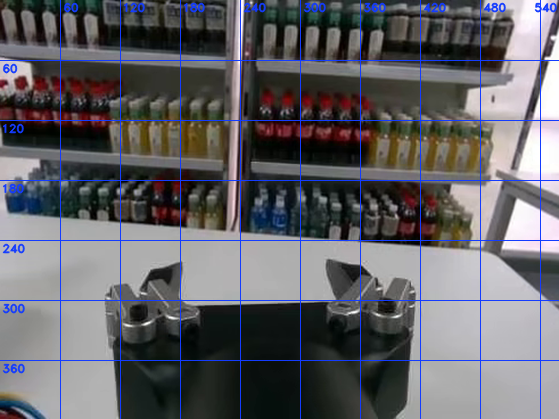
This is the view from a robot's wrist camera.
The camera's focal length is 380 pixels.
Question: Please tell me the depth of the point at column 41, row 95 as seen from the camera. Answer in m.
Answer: Looking through the camera, the point at column 41, row 95 is about 1.36 m away.

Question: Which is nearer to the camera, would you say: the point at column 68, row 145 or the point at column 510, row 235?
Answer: Weighing the point at column 68, row 145 against the point at column 510, row 235 for camera distance, the nearer is the point at column 68, row 145.

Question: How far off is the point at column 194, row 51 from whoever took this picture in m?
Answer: From where the picture was taken, the point at column 194, row 51 is about 1.36 m away.

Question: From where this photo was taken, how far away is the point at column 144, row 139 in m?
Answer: The point at column 144, row 139 sits 1.40 m from the camera.

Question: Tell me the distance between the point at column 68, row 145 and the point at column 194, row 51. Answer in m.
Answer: The point at column 68, row 145 and the point at column 194, row 51 are 0.60 m apart.

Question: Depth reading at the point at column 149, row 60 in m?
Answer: From the look of it, the point at column 149, row 60 is 1.31 m from the camera.

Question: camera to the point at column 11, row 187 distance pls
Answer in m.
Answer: Relative to the camera, the point at column 11, row 187 sits at a depth of 1.47 m.

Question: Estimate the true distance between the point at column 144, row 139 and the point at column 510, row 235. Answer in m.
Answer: Between the point at column 144, row 139 and the point at column 510, row 235, the distance is 2.00 m.

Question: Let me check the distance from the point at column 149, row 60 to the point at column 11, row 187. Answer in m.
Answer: The distance from the point at column 149, row 60 to the point at column 11, row 187 is 0.78 m.

